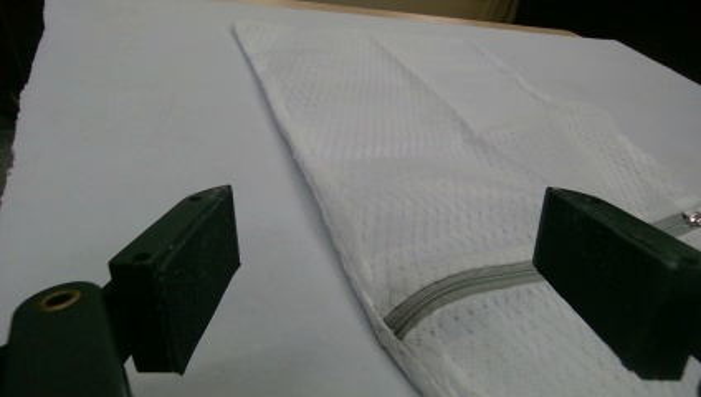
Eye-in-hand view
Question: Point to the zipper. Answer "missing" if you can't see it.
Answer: (462, 286)

